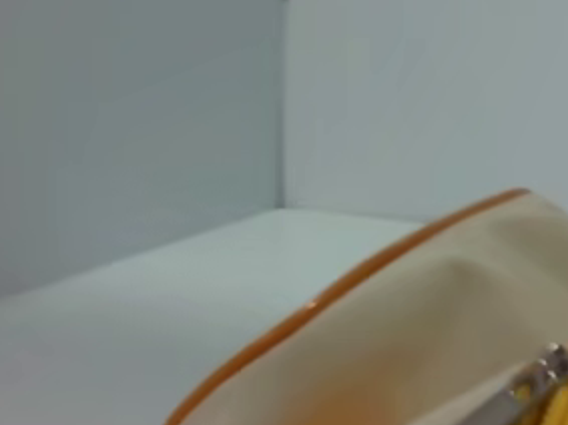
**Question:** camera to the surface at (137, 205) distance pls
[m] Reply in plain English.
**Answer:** It's 0.772m away.

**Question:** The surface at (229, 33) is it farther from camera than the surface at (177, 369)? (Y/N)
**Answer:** Y

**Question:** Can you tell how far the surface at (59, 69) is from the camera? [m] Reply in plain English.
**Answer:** I'd estimate 0.683m.

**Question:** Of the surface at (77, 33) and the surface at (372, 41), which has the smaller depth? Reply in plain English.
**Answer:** The surface at (77, 33) is closest.

